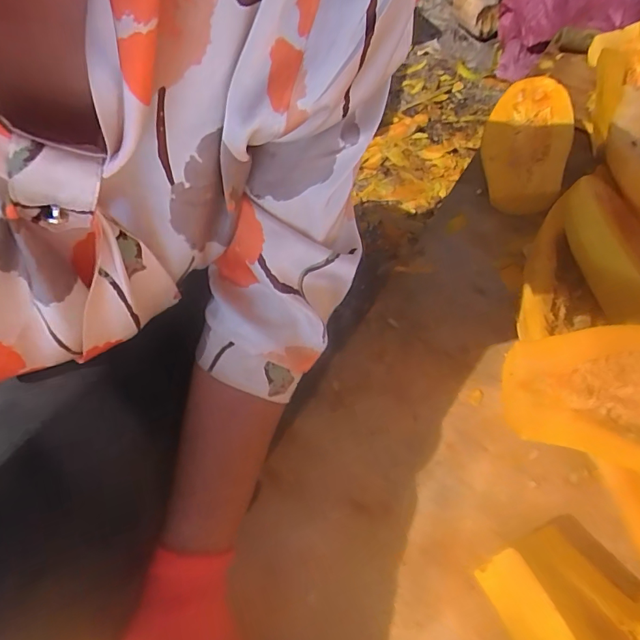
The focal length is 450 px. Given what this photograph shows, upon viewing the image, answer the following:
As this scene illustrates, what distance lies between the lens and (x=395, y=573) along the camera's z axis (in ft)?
1.131

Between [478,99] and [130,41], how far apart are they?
112.4 centimetres

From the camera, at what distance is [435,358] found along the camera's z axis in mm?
450

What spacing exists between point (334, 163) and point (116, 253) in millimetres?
124

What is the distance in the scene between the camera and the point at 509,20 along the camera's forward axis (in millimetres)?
1125

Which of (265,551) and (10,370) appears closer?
(10,370)

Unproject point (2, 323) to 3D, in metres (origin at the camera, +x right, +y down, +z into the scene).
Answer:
(-0.163, 0.002, 0.232)

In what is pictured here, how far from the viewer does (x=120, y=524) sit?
9.99 inches

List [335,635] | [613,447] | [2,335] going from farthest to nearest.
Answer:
[335,635], [613,447], [2,335]

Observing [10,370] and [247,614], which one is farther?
[247,614]

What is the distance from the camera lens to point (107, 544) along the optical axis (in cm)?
24.6

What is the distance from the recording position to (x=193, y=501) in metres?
0.278

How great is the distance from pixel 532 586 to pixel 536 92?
1.795 feet

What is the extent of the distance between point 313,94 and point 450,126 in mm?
1000

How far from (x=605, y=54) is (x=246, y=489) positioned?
2.224 ft

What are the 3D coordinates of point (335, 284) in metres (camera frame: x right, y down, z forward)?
(0.011, -0.024, 0.309)

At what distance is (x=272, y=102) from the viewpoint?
0.197 meters

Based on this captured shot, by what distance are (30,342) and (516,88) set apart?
60.9 cm

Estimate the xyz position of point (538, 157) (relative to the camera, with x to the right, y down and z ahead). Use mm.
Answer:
(255, -190, 528)

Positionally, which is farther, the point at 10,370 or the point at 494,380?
the point at 494,380

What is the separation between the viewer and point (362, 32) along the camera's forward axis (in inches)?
7.13

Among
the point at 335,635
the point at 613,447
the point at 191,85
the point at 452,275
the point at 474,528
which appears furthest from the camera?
the point at 452,275

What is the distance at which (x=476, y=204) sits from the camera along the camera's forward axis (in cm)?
56.6
